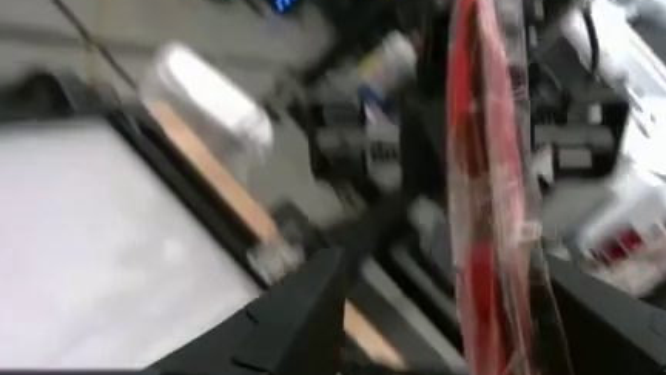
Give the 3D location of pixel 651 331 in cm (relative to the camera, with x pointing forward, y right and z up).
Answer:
(6.3, 4.3, -1.9)

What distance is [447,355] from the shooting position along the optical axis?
101.3 cm

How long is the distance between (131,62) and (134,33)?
36.7 centimetres

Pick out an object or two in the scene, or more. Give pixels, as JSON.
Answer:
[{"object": "bag", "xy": [495, 212]}]

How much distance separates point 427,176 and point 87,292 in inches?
15.37

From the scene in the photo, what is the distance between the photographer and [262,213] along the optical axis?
86.6 centimetres

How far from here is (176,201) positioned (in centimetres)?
72.3

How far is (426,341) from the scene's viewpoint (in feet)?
3.237

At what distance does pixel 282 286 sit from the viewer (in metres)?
0.085

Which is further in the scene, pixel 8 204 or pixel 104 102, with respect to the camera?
pixel 104 102

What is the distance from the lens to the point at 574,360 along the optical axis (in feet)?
0.255

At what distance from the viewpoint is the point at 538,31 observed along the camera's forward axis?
1.031ft

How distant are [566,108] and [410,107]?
93 mm

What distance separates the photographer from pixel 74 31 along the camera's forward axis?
2.682 meters

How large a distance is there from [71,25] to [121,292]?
2612mm

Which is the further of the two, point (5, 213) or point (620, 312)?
point (5, 213)

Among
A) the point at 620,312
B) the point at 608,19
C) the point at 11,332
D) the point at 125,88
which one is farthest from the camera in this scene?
the point at 608,19

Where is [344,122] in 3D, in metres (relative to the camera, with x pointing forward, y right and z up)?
(0.297, 0.008, 0.038)
